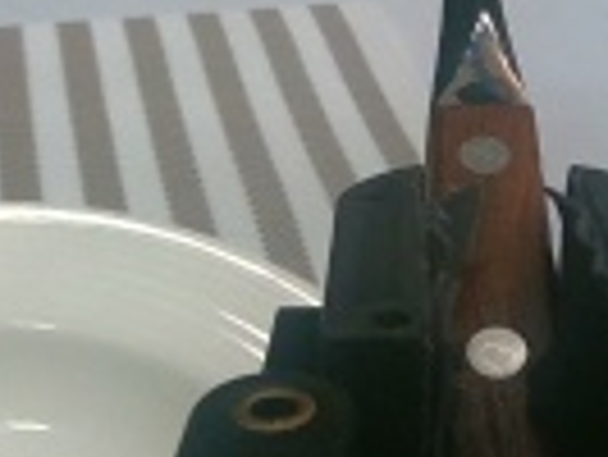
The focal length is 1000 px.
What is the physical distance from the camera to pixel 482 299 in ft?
0.317

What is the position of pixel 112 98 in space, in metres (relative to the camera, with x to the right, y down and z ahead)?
(-0.060, -0.042, 0.325)

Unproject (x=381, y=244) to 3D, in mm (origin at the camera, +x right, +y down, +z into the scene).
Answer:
(7, 1, 91)

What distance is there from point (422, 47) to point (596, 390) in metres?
0.285

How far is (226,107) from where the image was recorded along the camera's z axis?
1.065 feet

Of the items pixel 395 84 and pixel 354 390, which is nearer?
pixel 354 390

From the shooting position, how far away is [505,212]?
0.105 m

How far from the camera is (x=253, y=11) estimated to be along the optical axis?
0.367 metres

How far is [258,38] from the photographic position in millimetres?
354

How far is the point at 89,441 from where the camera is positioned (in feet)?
0.710

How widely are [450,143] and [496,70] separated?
2.0 cm

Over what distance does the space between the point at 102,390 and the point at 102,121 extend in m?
0.121

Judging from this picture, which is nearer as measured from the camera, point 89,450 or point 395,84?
point 89,450

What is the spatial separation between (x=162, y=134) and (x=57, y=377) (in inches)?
4.40

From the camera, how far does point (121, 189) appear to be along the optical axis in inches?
11.60

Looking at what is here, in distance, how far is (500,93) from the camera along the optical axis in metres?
0.125

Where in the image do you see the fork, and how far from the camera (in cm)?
(473, 107), 12.0 cm
